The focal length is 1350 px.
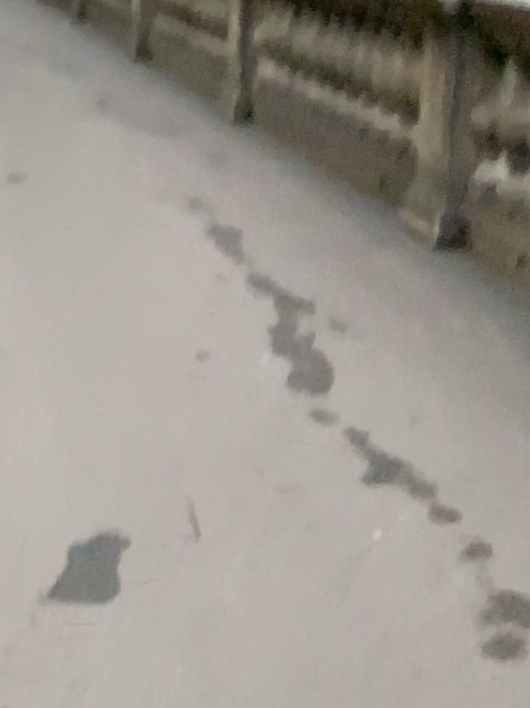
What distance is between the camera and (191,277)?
4.76 metres

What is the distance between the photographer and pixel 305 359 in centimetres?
420

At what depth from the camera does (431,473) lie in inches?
139

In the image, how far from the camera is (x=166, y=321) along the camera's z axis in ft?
14.5

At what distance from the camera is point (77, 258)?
4.88 meters

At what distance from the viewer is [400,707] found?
2.60m

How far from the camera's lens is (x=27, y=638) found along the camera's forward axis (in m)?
2.81

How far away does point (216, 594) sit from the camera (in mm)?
2997

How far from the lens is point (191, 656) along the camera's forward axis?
9.06 feet
